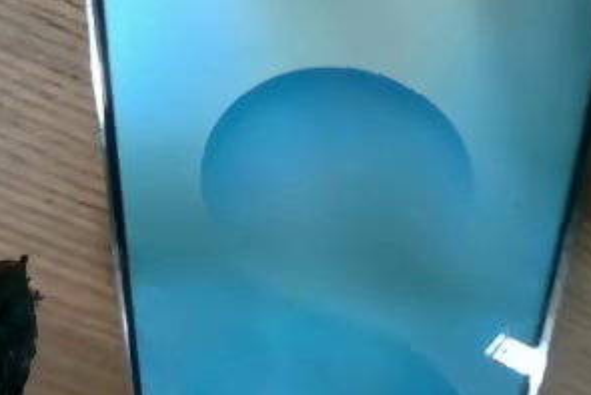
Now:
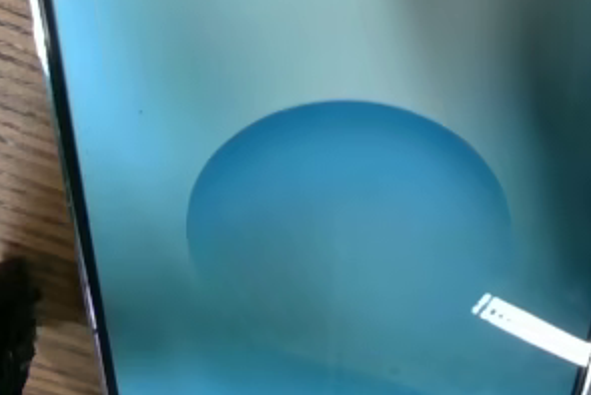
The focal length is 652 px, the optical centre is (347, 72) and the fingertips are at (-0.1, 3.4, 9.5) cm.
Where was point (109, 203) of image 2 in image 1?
[137, 146]
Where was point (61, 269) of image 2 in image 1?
[92, 215]
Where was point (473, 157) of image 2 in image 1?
[443, 119]
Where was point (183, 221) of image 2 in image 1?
[199, 161]
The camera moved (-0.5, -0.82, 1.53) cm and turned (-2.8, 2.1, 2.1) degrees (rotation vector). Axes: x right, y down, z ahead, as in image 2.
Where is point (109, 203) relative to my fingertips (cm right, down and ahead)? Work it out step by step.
Match in image 1: (137, 146)
Lens distortion: small
Corrected for the turn = (137, 146) rotated by (2.8, -2.1, -2.1) degrees = (114, 123)
Disparity in y = 123 - 203 = -80 px
Pixels from centre = 123 - 72 = 51 px
Depth = (focal length · move down - pixels from centre · move ahead) / disparity = (652 · (-0.82) - 51 · 1.53) / (-80) = (-534.64 - 78.03) / (-80) = -612.67 / (-80) = 7.7 cm
Right of the camera = (x - centre x) · depth / focal length = (109 - 347) · 7.7 / 652 = -2.8 cm
Down from the camera = (y - centre y) · depth / focal length = (203 - 72) · 7.7 / 652 = 1.5 cm
Offset = (right, down, depth) - fingertips = (-2.8, 1.5, 7.7) - (-0.1, 3.4, 9.5) = (-2.7, -1.9, -1.8) cm
Between the fingers? no
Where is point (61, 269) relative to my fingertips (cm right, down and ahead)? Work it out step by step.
Match in image 1: (92, 215)
Lens distortion: small
Corrected for the turn = (92, 215) rotated by (2.8, -2.1, -2.1) degrees = (72, 194)
Disparity in y = 194 - 269 = -75 px
Pixels from centre = 194 - 72 = 122 px
Depth = (focal length · move down - pixels from centre · move ahead) / disparity = (652 · (-0.82) - 122 · 1.53) / (-75) = (-534.64 - 186.66) / (-75) = -721.3 / (-75) = 9.6 cm
Right of the camera = (x - centre x) · depth / focal length = (61 - 347) · 9.6 / 652 = -4.2 cm
Down from the camera = (y - centre y) · depth / focal length = (269 - 72) · 9.6 / 652 = 2.9 cm
Offset = (right, down, depth) - fingertips = (-4.2, 2.9, 9.6) - (-0.1, 3.4, 9.5) = (-4.1, -0.5, 0.1) cm
Between the fingers? maybe
